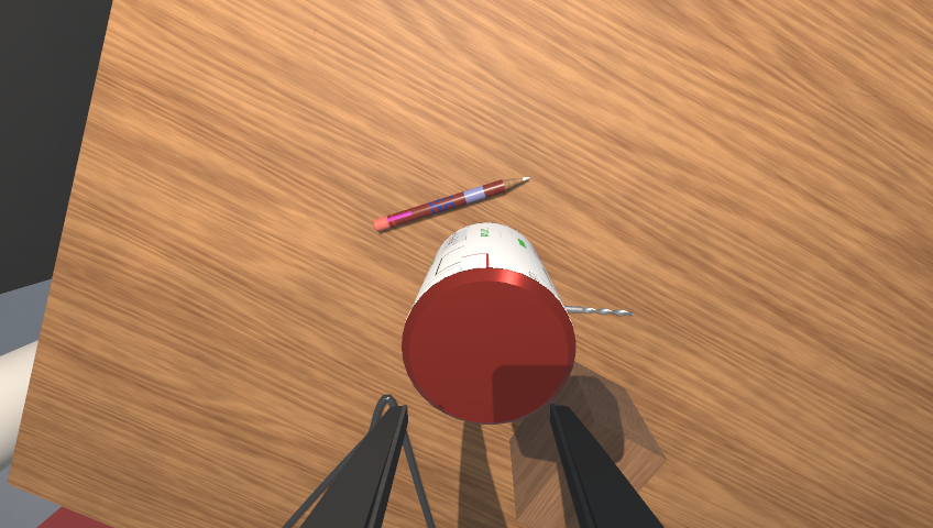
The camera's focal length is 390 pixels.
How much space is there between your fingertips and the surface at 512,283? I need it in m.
0.053

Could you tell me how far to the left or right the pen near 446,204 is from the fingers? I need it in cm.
2.0 left

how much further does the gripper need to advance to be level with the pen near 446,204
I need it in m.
0.146

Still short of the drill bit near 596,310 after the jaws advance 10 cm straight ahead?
Yes.

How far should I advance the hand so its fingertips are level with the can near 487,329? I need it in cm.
4.5

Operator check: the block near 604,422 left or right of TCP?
right

